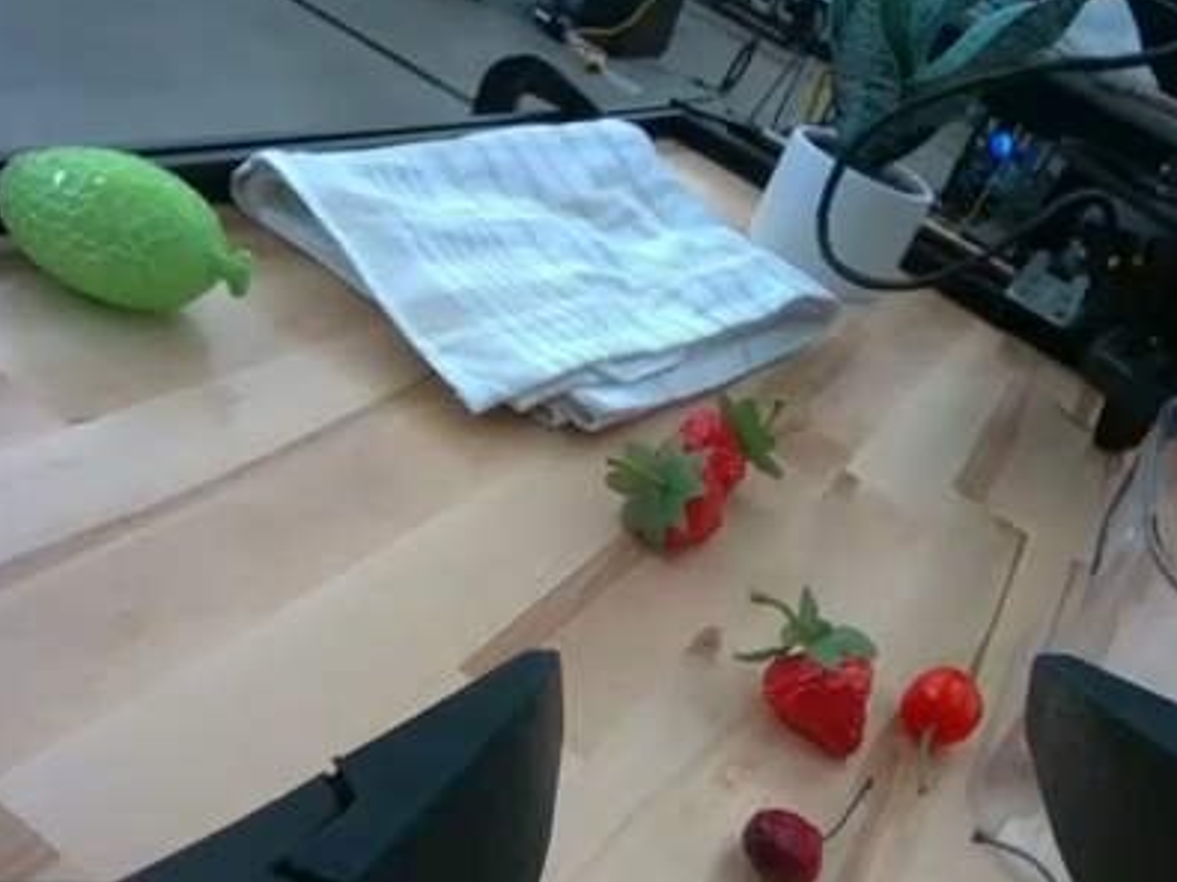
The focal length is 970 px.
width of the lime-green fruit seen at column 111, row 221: 44 mm
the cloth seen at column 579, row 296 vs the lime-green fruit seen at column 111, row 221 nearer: The lime-green fruit
